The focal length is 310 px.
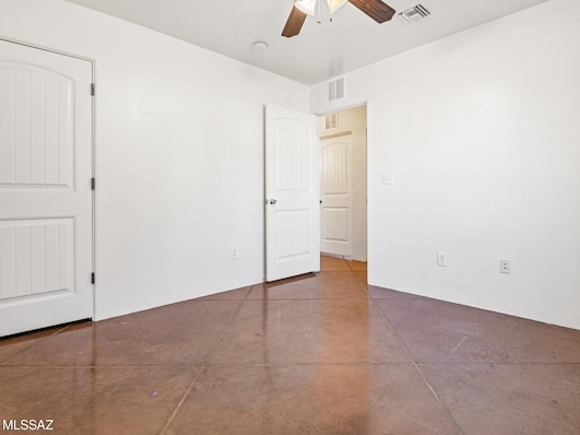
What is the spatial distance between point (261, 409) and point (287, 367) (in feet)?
1.17

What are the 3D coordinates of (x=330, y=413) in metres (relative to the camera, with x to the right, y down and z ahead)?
(0.18, 0.87, 1.35)

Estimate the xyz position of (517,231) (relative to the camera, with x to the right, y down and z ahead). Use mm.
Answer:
(1869, 111, 2388)

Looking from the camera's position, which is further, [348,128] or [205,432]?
[348,128]

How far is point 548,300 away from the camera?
224cm

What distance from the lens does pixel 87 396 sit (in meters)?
1.55

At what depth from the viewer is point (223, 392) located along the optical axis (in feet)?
5.03

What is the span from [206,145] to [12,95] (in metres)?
1.42

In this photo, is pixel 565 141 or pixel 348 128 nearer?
pixel 565 141

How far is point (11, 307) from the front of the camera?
7.50 ft

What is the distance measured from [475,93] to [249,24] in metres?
2.06

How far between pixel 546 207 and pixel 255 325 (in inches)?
95.7

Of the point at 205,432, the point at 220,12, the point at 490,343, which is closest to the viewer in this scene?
the point at 205,432

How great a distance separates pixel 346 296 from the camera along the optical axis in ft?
9.88

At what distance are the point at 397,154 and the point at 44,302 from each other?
3.32 metres

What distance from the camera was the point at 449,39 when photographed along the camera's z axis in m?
2.73

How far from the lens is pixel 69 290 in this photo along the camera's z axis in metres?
2.49

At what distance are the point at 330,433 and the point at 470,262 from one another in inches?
82.7

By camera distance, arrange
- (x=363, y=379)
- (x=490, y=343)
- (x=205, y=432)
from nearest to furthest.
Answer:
(x=205, y=432)
(x=363, y=379)
(x=490, y=343)

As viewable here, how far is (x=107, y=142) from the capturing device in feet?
8.46

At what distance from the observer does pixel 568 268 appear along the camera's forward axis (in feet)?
7.06

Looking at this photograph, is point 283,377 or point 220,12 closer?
point 283,377

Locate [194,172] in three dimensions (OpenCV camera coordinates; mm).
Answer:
(-921, -447, 3053)
